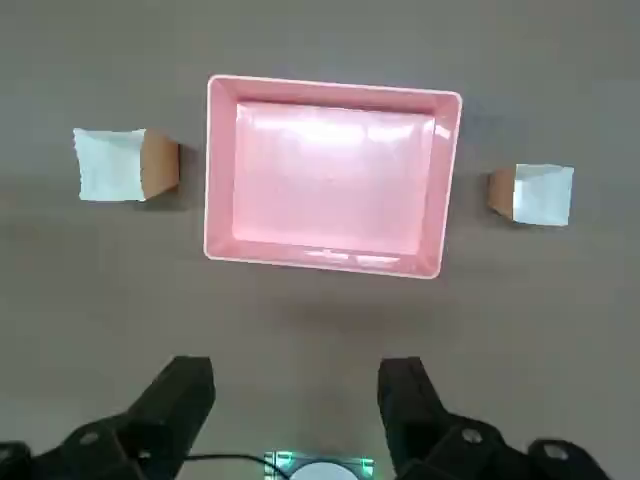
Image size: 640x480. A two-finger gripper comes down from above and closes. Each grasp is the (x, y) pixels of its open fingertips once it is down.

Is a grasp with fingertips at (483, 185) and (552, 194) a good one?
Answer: No

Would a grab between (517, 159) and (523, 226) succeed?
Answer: Yes

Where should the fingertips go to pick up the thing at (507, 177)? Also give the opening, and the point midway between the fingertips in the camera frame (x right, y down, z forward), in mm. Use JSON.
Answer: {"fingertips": [[530, 159], [533, 226]], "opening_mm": 89, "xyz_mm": [274, -66, 504]}

